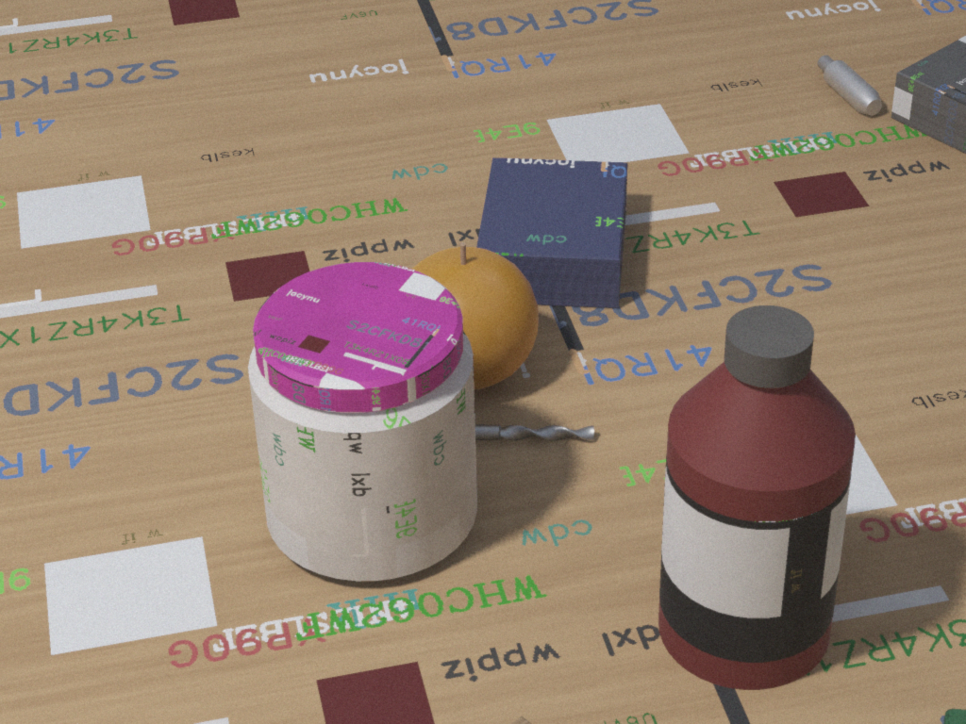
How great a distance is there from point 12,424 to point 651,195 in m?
0.343

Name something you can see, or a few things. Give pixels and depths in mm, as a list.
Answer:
- jar (364, 420): 724 mm
- bottle (755, 509): 673 mm

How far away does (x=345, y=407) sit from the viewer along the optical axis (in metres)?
0.720

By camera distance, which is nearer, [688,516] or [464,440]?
[688,516]

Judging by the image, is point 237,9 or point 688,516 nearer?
point 688,516

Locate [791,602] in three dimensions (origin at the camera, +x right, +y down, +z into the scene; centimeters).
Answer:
(11.1, 8.7, 70.3)

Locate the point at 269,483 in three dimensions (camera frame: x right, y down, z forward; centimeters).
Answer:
(-8.4, 4.8, 76.8)

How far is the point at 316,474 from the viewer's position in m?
0.740

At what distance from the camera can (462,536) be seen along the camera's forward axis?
0.786m

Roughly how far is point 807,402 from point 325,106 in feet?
1.552

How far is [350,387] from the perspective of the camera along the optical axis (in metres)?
0.715

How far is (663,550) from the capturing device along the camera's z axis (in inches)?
28.56

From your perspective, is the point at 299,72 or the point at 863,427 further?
the point at 299,72

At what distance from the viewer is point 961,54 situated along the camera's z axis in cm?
104.3

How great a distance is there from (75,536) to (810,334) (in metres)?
0.323

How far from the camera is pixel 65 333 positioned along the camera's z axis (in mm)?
913

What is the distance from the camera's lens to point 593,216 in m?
0.929

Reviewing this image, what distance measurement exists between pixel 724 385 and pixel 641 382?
0.201 metres
